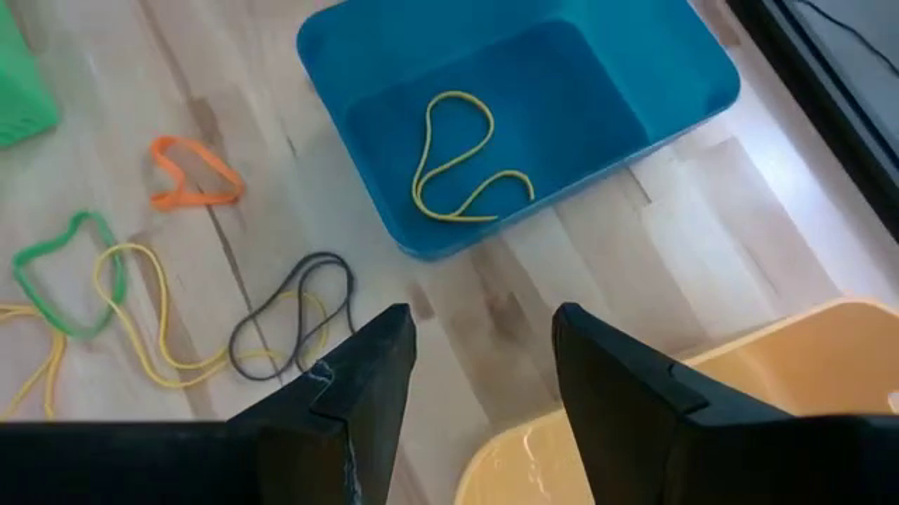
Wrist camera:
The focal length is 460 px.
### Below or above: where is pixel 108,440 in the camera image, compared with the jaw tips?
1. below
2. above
1.

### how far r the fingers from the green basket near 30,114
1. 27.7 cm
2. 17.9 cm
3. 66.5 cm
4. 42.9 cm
1.

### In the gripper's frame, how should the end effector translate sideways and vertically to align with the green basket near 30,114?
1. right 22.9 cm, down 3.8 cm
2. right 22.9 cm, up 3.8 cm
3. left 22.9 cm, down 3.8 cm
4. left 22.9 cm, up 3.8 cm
4.

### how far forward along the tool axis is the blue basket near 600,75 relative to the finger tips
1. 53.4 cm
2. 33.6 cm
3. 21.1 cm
3.

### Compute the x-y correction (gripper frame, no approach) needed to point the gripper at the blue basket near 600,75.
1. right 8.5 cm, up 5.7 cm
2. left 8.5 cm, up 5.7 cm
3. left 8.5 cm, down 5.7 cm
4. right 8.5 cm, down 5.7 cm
1.

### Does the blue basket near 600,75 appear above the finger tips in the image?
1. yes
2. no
1.

